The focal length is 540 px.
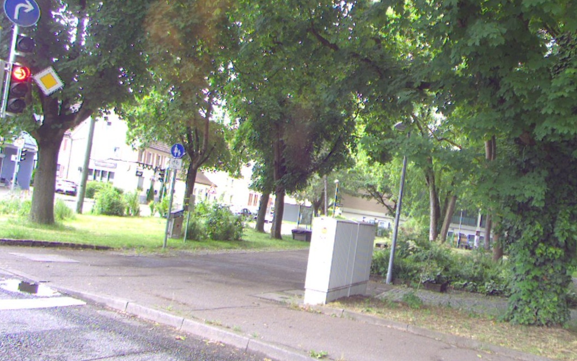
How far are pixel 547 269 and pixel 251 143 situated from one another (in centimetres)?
1942

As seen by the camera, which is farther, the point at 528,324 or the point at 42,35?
the point at 42,35

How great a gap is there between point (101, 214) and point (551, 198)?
87.5ft

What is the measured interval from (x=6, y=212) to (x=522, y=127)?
18.9 metres

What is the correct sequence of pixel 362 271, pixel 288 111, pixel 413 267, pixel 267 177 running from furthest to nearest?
pixel 267 177 → pixel 288 111 → pixel 413 267 → pixel 362 271

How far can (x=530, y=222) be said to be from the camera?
812 centimetres

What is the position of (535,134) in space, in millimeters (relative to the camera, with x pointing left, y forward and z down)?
(-3129, 6581, -569)

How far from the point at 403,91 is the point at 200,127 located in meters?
24.4

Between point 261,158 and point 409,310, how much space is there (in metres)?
24.6

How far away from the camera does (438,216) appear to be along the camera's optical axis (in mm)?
41834

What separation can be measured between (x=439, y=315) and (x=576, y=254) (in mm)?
2350

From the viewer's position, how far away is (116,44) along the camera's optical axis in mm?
12795

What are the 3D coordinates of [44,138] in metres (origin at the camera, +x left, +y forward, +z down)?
(6.74, 16.38, -1.11)

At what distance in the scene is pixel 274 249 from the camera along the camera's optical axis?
21916mm

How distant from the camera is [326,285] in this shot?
8271 mm

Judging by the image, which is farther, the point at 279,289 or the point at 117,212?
the point at 117,212

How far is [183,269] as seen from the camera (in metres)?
11.9

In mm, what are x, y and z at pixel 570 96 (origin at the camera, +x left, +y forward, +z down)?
(-3105, 5686, -893)

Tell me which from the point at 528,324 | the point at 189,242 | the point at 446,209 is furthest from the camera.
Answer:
the point at 446,209

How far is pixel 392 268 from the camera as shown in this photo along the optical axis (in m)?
14.0

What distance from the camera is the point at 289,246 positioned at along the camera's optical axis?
24350 mm

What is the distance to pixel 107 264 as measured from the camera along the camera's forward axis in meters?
11.2

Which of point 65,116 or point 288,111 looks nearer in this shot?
point 65,116
